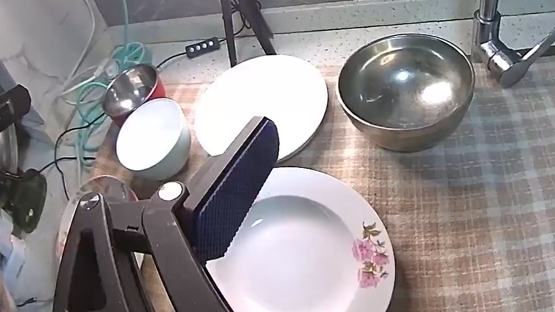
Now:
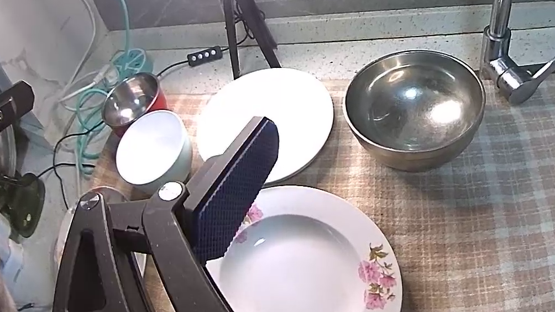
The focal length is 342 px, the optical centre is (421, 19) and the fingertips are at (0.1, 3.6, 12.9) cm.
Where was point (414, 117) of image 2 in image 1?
[407, 100]
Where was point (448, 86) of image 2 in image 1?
[438, 68]
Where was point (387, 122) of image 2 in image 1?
[379, 104]
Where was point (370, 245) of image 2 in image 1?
[363, 223]
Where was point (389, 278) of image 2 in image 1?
[381, 256]
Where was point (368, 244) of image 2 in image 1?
[361, 222]
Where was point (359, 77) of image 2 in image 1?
[351, 60]
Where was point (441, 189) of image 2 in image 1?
[434, 169]
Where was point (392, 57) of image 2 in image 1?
[384, 41]
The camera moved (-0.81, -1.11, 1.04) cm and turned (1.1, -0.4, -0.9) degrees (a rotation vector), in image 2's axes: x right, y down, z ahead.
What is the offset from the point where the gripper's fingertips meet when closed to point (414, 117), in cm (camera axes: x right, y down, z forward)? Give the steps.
Same point in image 1: (407, 100)
Lens distortion: too large to triangulate
Depth ≈ 37.1 cm
Right of the camera ≈ -0.7 cm
Down from the camera ≈ 11.0 cm
Offset = (right, down, depth) - fingertips = (-0.7, 11.0, 37.1) - (0.1, 3.6, 12.9) = (-0.8, 7.4, 24.2) cm
If I closed now, would that point be between the fingertips? no
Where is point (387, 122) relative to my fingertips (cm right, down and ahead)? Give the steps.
Same point in image 1: (379, 104)
Lens distortion: too large to triangulate
Depth ≈ 35.8 cm
Right of the camera ≈ -3.7 cm
Down from the camera ≈ 11.1 cm
Offset = (right, down, depth) - fingertips = (-3.7, 11.1, 35.8) - (0.1, 3.6, 12.9) = (-3.8, 7.5, 22.9) cm
If I closed now, would that point be between the fingertips? no
